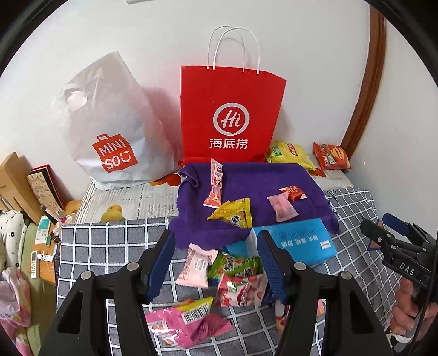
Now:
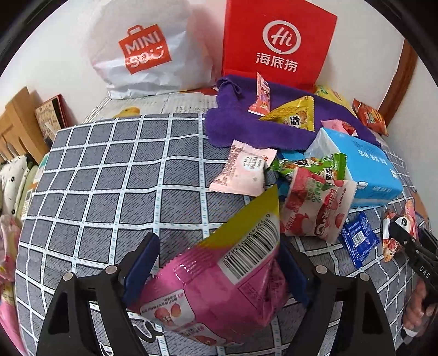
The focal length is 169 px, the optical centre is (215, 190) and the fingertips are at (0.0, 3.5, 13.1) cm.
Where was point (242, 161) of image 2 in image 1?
[194, 264]
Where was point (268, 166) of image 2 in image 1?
[212, 264]
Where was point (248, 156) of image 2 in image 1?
[198, 259]
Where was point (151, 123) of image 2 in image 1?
[133, 230]
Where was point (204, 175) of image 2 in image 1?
[172, 272]
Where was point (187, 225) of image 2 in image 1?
[166, 303]
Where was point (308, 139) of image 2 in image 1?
[244, 235]
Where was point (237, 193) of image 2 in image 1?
[192, 286]
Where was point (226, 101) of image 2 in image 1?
[183, 210]
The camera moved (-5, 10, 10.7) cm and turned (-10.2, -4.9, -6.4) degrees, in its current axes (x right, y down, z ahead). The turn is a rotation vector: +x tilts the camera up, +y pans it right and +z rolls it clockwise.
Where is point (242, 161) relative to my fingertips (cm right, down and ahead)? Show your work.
Match in image 1: (194, 264)
Lens distortion: too large to triangulate
Depth by eye ≈ 16.9 cm
Right of the camera = (x - centre x) * depth / focal length = (242 - 215) * 16.9 / 169 = 2.7 cm
Down from the camera = (y - centre y) * depth / focal length = (161 - 190) * 16.9 / 169 = -2.9 cm
From the fingertips = (right, down, depth) - fingertips = (2.7, -2.9, 16.9) - (0.0, 3.5, 13.1) = (2.7, -6.4, 3.8) cm
Between the fingers? no
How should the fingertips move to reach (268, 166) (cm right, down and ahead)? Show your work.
Match in image 1: (212, 264)
Lens distortion: too large to triangulate
Depth by eye ≈ 17.4 cm
Right of the camera ≈ 5.7 cm
Down from the camera ≈ -2.6 cm
From the fingertips = (right, down, depth) - fingertips = (5.7, -2.6, 17.4) - (0.0, 3.5, 13.1) = (5.7, -6.1, 4.3) cm
Between the fingers? no
